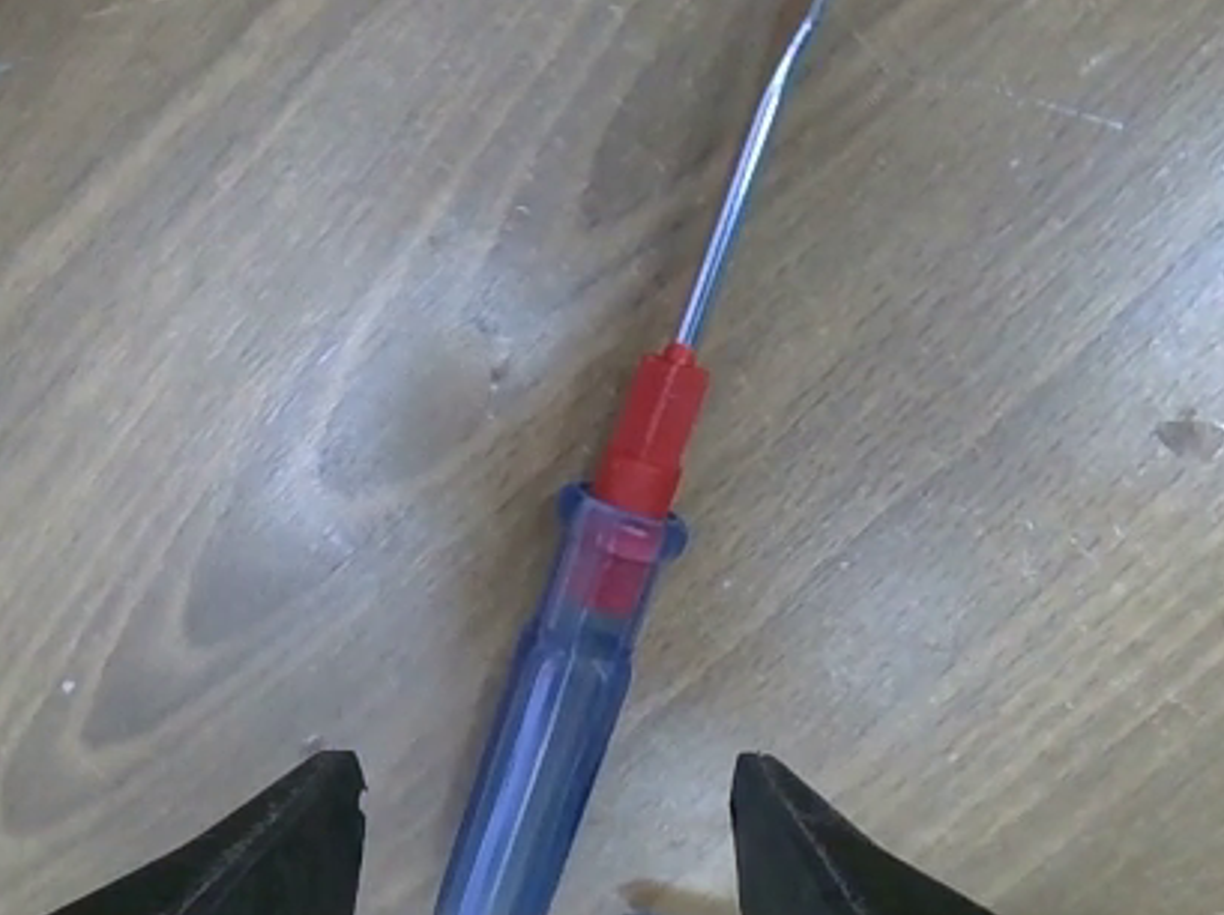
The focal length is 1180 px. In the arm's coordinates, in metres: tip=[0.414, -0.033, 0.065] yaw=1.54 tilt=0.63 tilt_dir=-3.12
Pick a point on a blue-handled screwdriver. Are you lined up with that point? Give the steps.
Blue-handled screwdriver: pixel (567, 686)
Going straight down, the gripper lands at: (557, 707)
Gap right in the picture ≈ 0.001 m
Gap up in the picture ≈ 0.004 m
Picture right, in the arm's axes = (cos(yaw), sin(yaw)) = (cos(1.54), sin(1.54)) = (0.031, 1.000)
Picture up, in the arm's axes = (-sin(yaw), cos(yaw)) = (-1.000, 0.031)
Move = gap right × picture right + gap up × picture up = 0.001 × (0.031, 1.000) + 0.004 × (-1.000, 0.031) = (-0.004, 0.001) m
New position = tip + move = (0.414, -0.033) + (-0.004, 0.001) = (0.410, -0.032) m
Distance to move = √((-0.004)² + 0.001²) = 0.004 m
Lined up (within 0.02 m)? 0.004 < 0.02, so yes
